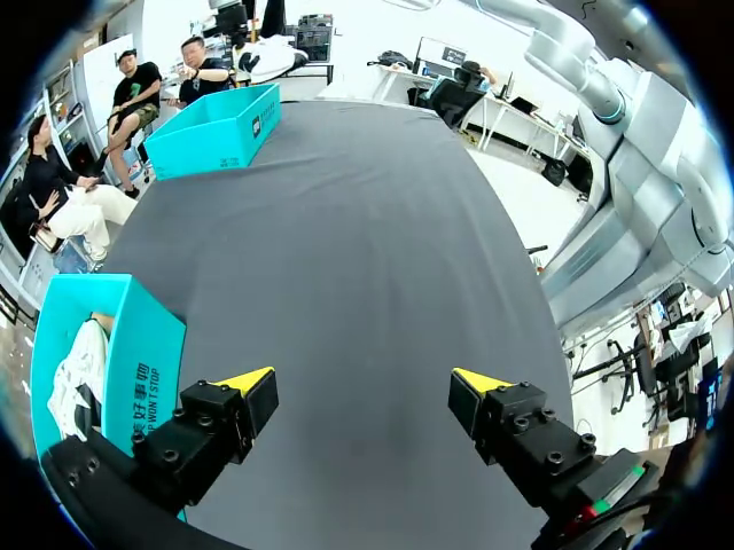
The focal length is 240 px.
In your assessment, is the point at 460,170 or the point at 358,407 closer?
the point at 358,407

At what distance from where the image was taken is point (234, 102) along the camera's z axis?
0.587m

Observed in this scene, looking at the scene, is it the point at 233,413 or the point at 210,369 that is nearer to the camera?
the point at 233,413

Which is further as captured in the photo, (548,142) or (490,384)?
(548,142)

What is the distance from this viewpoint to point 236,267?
1.146 feet

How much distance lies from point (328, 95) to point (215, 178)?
2101mm

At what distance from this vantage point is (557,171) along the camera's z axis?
2.417m

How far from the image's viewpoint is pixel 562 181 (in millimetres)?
2709

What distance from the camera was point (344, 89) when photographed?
2.118m

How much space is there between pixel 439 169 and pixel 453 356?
1.630 ft

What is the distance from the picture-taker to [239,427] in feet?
0.209

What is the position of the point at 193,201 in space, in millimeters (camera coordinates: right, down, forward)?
(-380, -176, 416)

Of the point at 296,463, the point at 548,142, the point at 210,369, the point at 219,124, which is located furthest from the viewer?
the point at 548,142

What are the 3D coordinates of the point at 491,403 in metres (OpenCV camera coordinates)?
(0.044, 0.043, 0.068)

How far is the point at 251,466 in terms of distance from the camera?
0.206 metres

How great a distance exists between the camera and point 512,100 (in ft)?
6.726

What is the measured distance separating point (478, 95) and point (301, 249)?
235.8 cm

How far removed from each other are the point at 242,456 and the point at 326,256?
33.8cm

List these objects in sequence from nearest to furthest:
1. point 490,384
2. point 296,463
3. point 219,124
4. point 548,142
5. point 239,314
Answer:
point 490,384
point 296,463
point 239,314
point 219,124
point 548,142

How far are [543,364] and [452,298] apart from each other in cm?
21.7

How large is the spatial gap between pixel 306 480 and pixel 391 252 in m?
0.364

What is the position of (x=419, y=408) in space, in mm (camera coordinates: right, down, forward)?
(70, 165, 277)

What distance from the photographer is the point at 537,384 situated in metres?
0.305
